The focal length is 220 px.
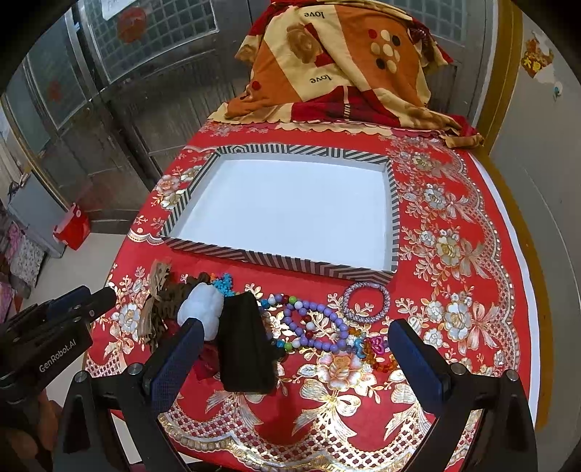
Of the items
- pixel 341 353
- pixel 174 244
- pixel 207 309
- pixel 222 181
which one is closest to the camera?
pixel 207 309

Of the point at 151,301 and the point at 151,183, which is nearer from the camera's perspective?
the point at 151,301

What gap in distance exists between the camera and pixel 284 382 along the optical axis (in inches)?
8.68

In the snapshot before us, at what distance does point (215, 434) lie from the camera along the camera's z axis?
7.46 inches

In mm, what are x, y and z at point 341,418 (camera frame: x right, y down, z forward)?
(52, 174, 193)

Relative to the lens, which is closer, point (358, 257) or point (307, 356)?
point (307, 356)

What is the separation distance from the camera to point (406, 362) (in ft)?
0.29

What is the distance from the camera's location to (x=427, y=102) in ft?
1.61

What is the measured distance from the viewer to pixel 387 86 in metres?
0.43

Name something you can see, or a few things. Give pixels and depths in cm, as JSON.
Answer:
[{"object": "desk", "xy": [472, 254], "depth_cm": 27.0}]

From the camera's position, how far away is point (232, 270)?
0.970 feet

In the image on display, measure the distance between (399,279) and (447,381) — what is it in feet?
0.74

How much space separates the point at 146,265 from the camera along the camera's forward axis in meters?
0.32

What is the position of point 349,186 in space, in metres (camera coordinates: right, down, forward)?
(0.093, -0.117, 0.350)

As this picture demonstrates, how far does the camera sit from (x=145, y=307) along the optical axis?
9.13 inches

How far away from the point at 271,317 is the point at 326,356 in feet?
0.26

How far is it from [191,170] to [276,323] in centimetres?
37.6

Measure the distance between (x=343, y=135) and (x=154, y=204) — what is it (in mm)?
428
